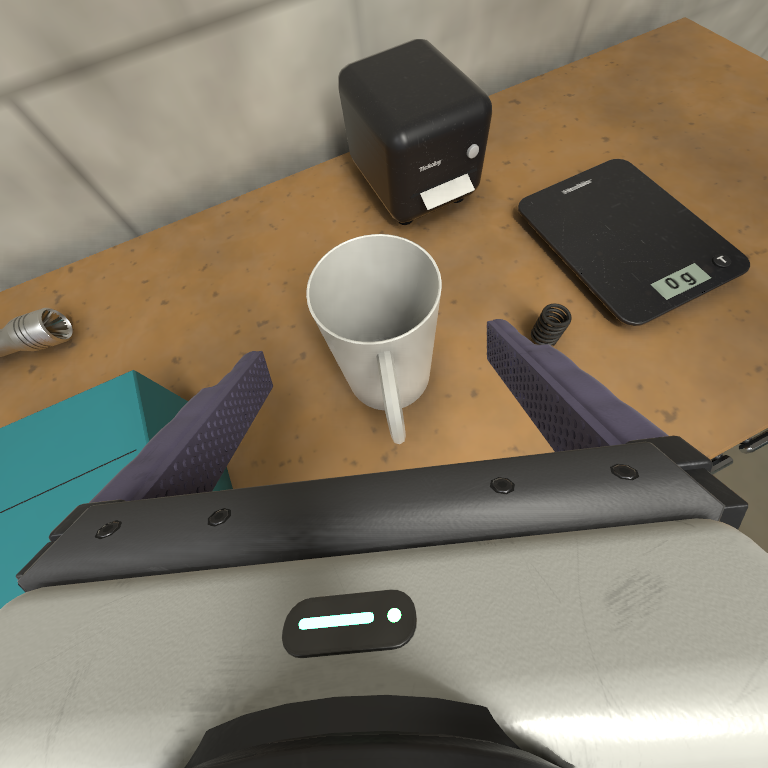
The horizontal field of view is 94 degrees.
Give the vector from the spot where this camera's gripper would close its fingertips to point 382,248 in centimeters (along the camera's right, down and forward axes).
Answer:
(0.3, -9.4, 8.3)

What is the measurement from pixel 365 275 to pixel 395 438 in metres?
0.148

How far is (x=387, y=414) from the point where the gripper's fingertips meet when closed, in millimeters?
55

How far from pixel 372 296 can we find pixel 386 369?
12.5 cm

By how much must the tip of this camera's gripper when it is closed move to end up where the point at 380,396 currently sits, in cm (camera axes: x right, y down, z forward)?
(0.1, 2.9, 13.1)

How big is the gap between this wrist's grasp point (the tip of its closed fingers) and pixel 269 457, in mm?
221

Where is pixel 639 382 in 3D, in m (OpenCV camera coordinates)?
(0.266, -0.002, 0.367)

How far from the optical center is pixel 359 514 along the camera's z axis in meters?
0.069

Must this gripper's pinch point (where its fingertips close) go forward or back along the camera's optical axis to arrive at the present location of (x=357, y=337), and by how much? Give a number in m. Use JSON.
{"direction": "forward", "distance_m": 0.181}

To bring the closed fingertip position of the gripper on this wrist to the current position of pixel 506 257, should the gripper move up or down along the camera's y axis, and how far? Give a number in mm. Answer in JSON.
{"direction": "up", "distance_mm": 143}

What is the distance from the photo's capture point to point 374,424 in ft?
1.229

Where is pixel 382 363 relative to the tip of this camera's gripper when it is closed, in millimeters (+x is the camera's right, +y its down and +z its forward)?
(4, 3, 42)

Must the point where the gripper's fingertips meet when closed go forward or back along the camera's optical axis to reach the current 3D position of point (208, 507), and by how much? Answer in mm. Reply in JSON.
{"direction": "back", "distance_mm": 131}

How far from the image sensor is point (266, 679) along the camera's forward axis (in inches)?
1.79

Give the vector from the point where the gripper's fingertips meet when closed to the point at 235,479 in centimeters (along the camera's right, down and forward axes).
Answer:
(-14.9, 11.6, 15.7)

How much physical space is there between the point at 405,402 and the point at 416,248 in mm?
155

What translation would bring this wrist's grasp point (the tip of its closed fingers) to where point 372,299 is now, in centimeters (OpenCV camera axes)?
(-0.7, -6.6, 14.1)

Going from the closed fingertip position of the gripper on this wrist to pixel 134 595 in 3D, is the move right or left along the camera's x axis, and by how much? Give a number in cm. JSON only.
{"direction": "left", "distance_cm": 3.7}

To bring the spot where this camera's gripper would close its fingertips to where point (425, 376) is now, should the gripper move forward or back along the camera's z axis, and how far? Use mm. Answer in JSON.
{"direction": "forward", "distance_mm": 140}

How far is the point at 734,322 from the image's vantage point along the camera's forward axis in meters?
0.384
